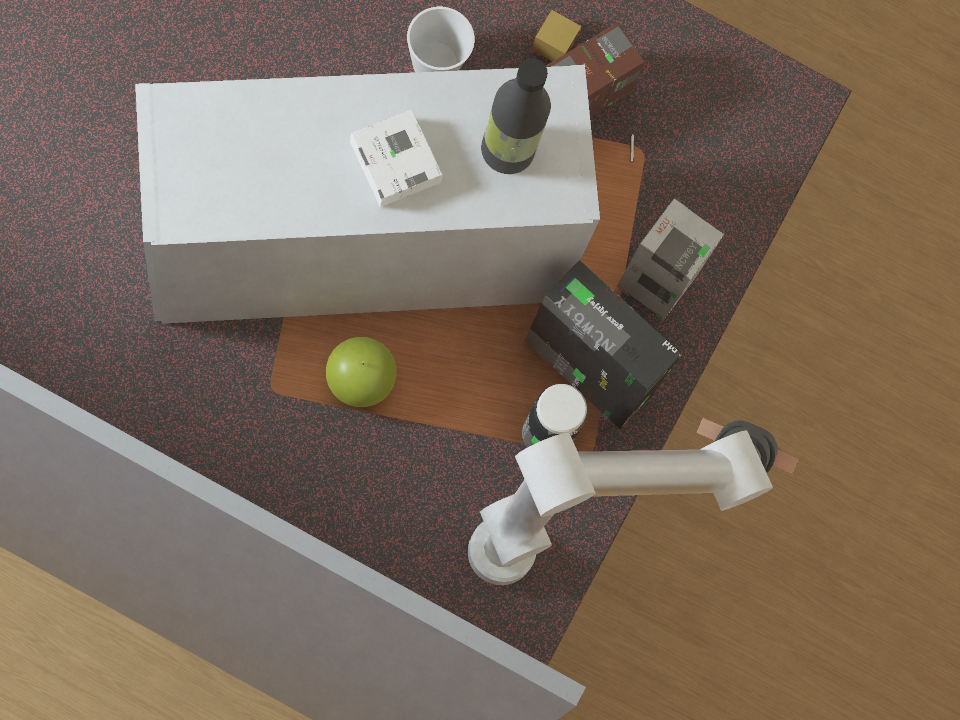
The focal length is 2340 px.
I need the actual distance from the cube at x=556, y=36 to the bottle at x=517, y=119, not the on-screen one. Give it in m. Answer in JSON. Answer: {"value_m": 0.52}
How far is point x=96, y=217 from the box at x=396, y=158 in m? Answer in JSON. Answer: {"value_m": 0.49}
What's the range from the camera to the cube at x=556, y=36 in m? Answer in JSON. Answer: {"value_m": 2.92}
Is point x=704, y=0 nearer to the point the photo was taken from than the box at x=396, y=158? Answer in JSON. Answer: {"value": false}
